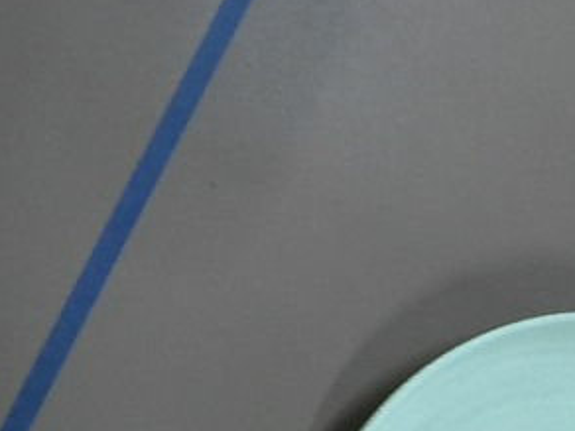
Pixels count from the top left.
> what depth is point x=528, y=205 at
15 in
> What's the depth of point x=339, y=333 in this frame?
15 in
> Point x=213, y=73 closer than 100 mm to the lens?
Nope
